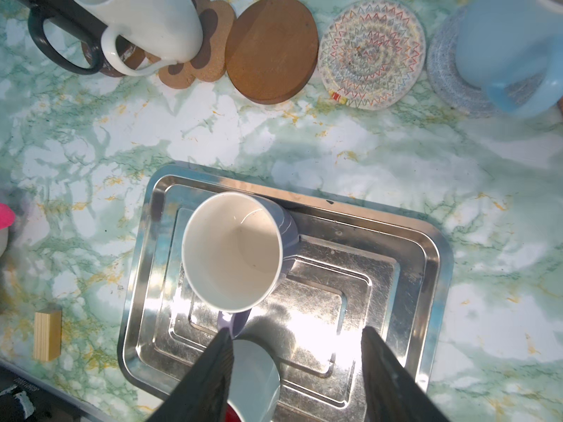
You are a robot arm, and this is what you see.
(1) A bar sliding in from the right side of the image would reach which one last, the white mug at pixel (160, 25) or the brown disc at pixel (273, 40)?
Solution: the white mug
(2) From the camera's view, which of left or right makes the statement 'the white mug lies to the ___ of the brown disc' untrue?
Solution: right
(3) Viewed in portrait after an anticlockwise quarter-turn, does the metal tray at pixel (371, 270) lie toward the top or bottom?
Solution: top
